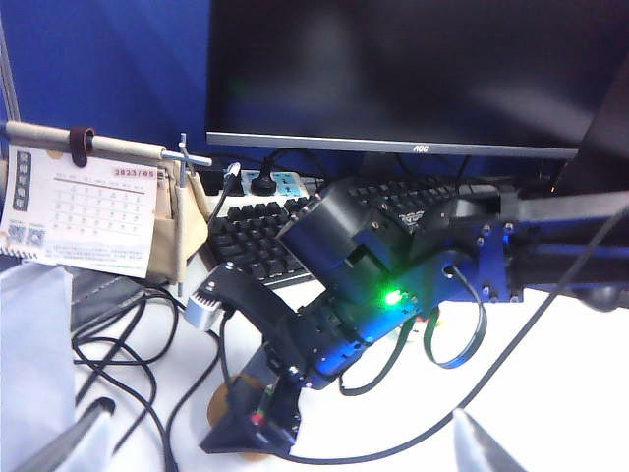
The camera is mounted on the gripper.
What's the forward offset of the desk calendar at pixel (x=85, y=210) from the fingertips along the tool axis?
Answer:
0.339 metres
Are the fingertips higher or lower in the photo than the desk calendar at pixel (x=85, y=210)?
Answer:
lower
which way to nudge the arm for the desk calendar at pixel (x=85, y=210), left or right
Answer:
left
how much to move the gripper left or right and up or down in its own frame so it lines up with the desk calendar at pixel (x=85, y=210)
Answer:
0.232 metres left, 0.115 metres down
